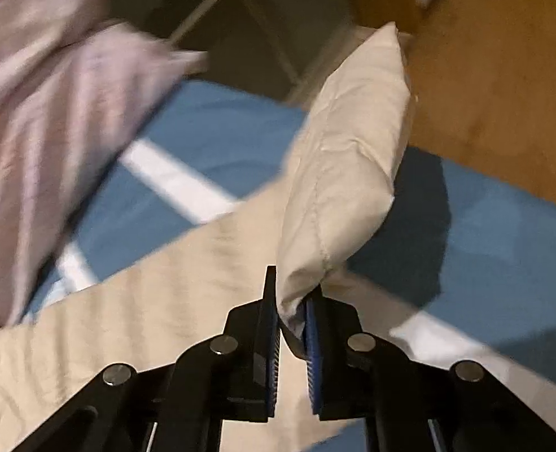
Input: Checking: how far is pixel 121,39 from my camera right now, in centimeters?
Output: 32.9cm
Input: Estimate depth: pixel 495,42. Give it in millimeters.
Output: 1016mm
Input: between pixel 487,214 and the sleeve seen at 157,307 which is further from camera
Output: The sleeve seen at 157,307
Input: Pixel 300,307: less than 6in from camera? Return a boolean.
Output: True
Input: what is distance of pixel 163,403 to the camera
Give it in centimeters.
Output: 6.2cm
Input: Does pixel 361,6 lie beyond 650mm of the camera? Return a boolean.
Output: True
